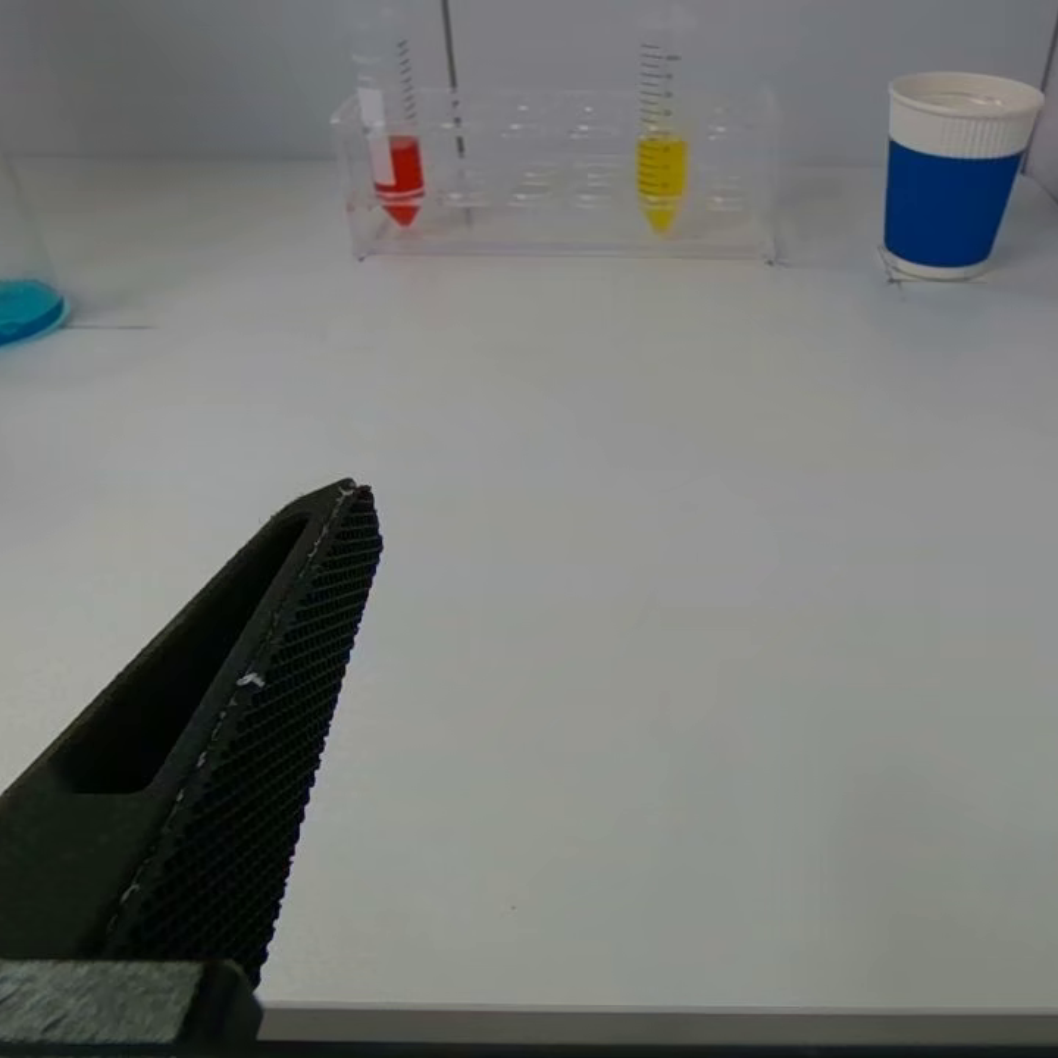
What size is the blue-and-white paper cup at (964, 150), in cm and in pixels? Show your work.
Actual size ≈ 10.9 cm
Edge pixels: (959, 278), (967, 74)
Apparent size = sqrt((967 - 959)^2 + (278 - 74)^2) = 204 px
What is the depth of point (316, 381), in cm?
43.1
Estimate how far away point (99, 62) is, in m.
0.635
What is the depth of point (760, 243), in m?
0.544
